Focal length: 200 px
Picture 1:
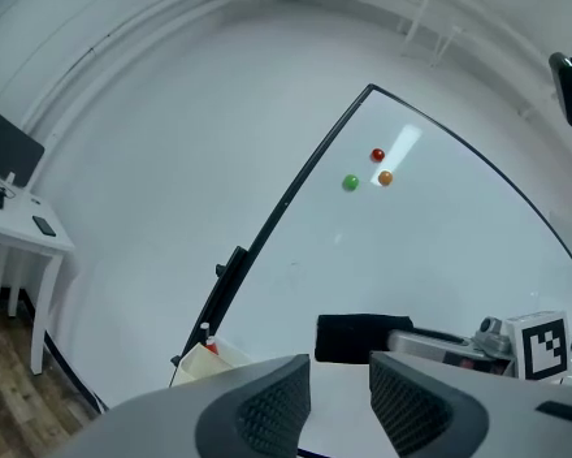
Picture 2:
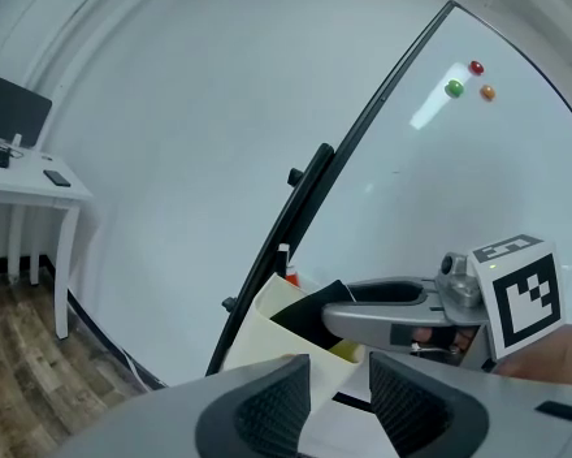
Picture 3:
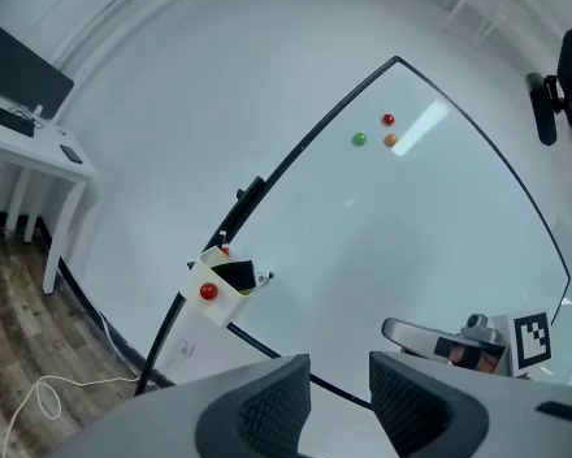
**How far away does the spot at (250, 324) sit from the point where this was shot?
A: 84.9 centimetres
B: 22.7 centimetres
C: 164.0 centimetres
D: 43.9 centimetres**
D

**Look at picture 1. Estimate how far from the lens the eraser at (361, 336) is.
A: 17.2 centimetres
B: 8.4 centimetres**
A

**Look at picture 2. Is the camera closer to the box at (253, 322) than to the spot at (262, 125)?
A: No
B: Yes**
B

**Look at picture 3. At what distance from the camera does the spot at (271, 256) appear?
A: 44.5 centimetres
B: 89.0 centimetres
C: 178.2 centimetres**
A

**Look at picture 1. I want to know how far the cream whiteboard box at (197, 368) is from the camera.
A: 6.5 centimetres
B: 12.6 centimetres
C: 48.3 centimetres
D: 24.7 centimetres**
D

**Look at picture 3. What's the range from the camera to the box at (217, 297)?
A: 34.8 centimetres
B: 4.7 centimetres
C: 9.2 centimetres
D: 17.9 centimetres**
A

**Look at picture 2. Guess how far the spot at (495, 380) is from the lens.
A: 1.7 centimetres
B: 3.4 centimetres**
B

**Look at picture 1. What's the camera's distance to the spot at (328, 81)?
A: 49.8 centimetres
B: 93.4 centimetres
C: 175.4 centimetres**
A

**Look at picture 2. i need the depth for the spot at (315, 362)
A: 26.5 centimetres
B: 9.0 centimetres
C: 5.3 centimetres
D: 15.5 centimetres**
D

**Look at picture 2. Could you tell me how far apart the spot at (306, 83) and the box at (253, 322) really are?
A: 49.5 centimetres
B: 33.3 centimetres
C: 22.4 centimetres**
B

